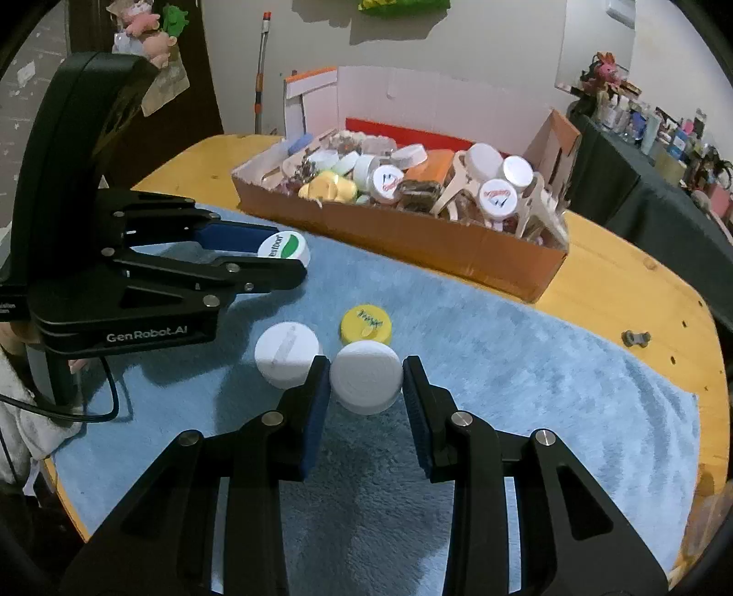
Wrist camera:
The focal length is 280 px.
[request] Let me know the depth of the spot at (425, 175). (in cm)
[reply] 19.0 centimetres
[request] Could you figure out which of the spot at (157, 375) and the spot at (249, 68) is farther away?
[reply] the spot at (249, 68)
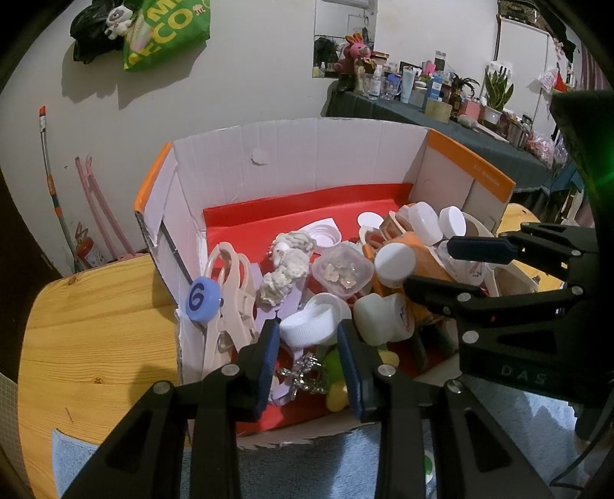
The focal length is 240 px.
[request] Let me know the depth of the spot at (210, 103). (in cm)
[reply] 72.6 centimetres
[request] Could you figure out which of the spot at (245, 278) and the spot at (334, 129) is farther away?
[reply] the spot at (334, 129)
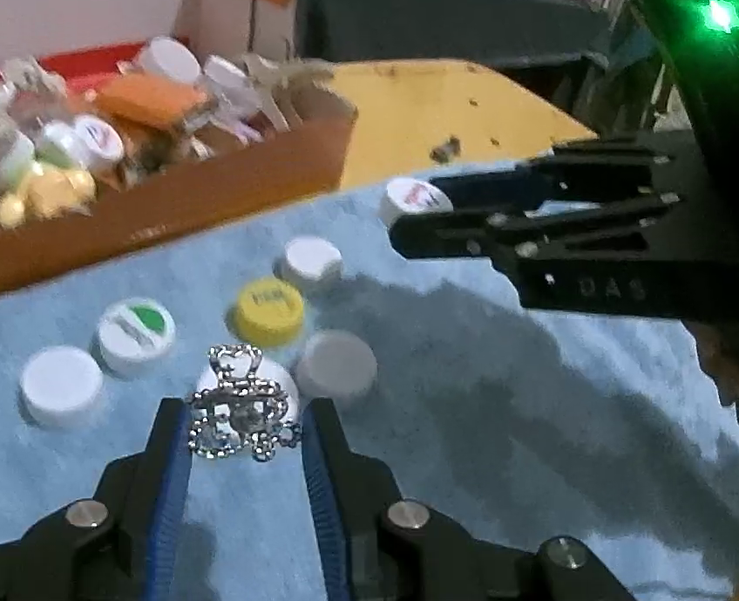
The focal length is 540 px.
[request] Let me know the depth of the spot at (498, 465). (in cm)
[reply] 21.0 centimetres
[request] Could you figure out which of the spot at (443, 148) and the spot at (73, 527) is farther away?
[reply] the spot at (443, 148)
